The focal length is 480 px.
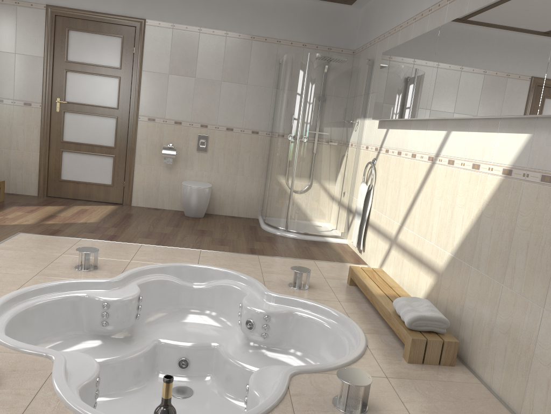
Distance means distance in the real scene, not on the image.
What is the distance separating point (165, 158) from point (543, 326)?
4.38m

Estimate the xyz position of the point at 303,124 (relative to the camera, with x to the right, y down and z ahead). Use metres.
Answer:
(0.29, -0.85, 4.91)

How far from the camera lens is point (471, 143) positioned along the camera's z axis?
2744 millimetres

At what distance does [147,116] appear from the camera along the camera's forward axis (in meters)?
5.54

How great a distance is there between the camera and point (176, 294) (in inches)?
140

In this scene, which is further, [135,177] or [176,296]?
[135,177]

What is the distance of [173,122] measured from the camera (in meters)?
5.58

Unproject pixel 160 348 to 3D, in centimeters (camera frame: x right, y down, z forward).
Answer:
(-79, 96, 325)

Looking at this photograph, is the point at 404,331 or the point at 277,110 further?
the point at 277,110

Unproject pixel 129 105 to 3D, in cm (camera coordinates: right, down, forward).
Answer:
(-169, -117, 551)

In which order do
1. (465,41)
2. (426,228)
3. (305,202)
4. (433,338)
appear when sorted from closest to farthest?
(433,338) < (465,41) < (426,228) < (305,202)

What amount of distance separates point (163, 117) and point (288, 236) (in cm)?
204

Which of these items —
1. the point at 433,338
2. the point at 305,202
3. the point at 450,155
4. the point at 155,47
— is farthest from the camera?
the point at 155,47

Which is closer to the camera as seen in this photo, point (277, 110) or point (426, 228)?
point (426, 228)

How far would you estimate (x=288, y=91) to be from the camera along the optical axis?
16.4 ft

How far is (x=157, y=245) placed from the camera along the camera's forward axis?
413cm

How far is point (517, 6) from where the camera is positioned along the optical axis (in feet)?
7.48

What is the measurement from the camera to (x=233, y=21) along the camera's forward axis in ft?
17.9

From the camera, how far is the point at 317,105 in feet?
15.9

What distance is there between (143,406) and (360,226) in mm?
2578

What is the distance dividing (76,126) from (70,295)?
313 centimetres

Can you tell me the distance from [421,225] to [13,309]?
8.46 ft

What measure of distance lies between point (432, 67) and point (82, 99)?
399 centimetres
